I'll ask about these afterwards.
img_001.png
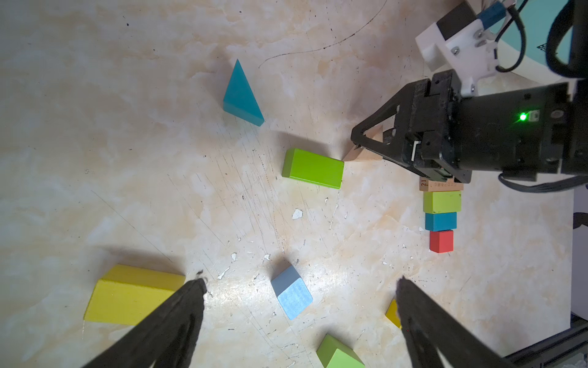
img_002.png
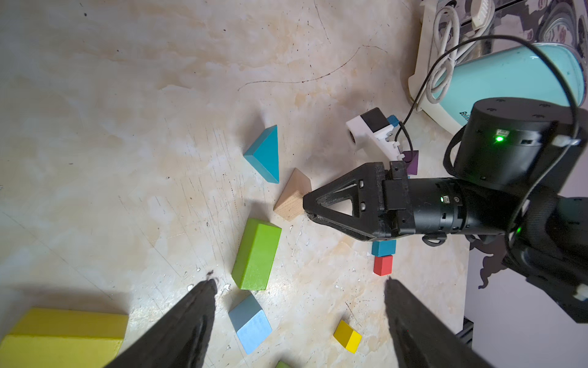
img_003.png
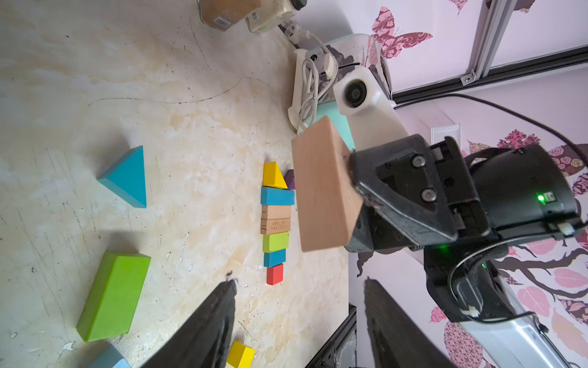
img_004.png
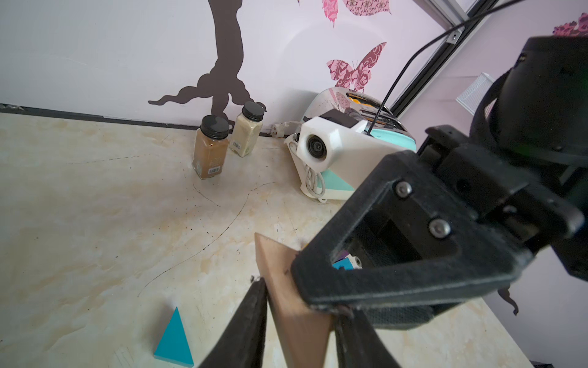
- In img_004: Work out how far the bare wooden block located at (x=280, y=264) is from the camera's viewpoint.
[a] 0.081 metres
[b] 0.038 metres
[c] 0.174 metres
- a
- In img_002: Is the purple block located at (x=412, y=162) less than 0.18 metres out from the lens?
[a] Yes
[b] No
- b
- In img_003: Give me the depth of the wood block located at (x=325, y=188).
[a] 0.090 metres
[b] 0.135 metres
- a
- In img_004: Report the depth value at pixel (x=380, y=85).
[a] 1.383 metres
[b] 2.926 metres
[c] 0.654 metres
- c
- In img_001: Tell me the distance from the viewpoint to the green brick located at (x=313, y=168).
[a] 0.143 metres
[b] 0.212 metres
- b
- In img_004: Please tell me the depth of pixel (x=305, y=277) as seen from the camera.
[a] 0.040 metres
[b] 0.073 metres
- b
